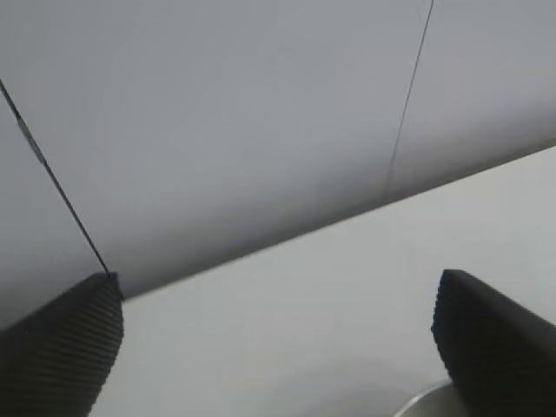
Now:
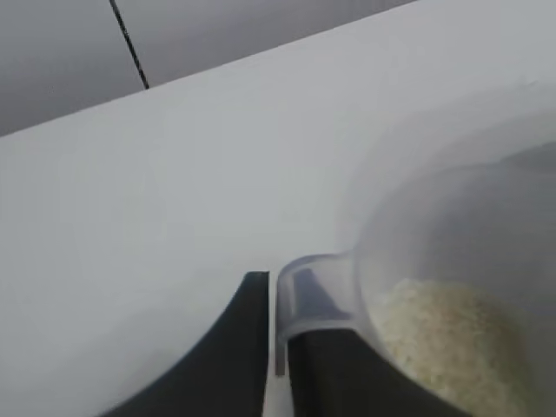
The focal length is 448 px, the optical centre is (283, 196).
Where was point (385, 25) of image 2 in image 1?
[275, 267]
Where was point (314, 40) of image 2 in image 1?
[225, 277]
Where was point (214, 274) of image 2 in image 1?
out of view
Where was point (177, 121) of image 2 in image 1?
[121, 361]
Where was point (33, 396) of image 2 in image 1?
out of view
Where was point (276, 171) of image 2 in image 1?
out of view
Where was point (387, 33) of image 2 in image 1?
[275, 278]
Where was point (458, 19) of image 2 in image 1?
[323, 272]
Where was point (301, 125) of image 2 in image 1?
[206, 379]
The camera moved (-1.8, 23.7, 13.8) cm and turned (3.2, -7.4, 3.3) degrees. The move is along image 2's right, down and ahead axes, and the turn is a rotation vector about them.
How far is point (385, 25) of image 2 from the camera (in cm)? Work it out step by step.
In image 1: (275, 267)
Lens distortion: small
Corrected for the turn = (275, 267) rotated by (-3.2, 7.4, -3.3) degrees = (338, 292)
Shift in y = 292 - 25 = 267 px
Pixels from centre = 292 - 196 = 96 px
Depth = (focal length · move down - pixels from centre · move ahead) / shift = (448 · 23.7 - 96 · 13.8) / 267 = (10617.6 - 1324.8) / 267 = 9292.8 / 267 = 34.8 cm
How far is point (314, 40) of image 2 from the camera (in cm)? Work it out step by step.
In image 1: (225, 277)
Lens distortion: small
Corrected for the turn = (225, 277) rotated by (-3.2, 7.4, -3.3) degrees = (288, 304)
Shift in y = 304 - 40 = 264 px
Pixels from centre = 304 - 196 = 108 px
Depth = (focal length · move down - pixels from centre · move ahead) / shift = (448 · 23.7 - 108 · 13.8) / 264 = (10617.6 - 1490.4) / 264 = 9127.2 / 264 = 34.6 cm
